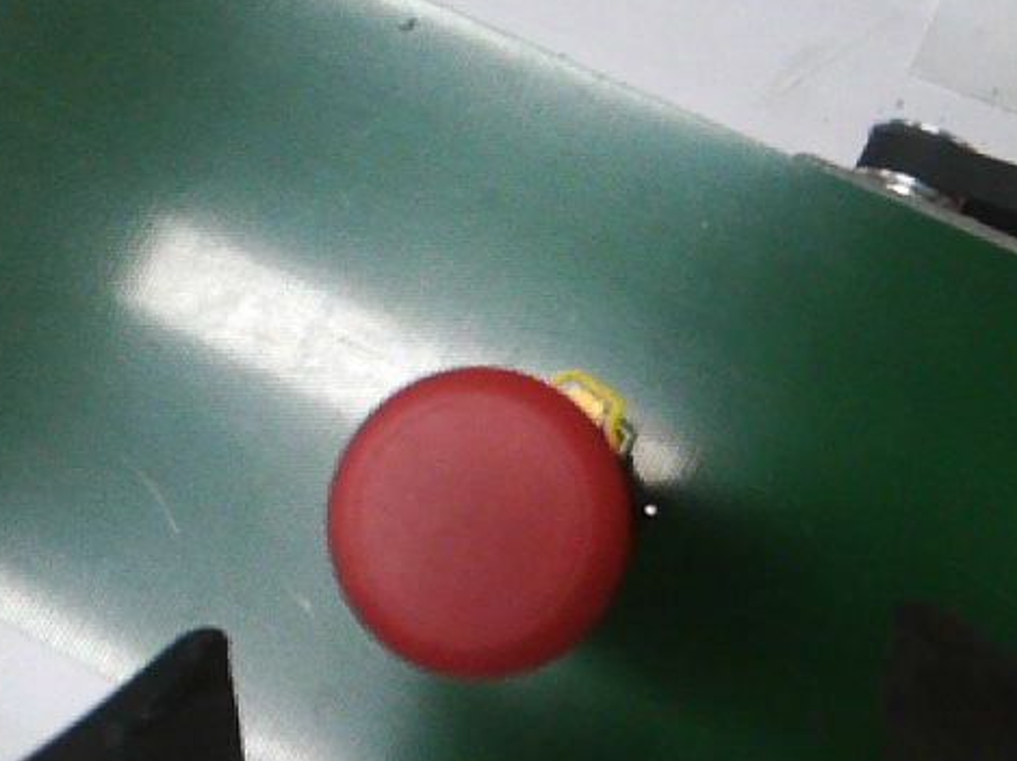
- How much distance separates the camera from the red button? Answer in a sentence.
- I'd say 12.0 cm.
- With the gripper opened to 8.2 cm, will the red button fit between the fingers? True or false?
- true
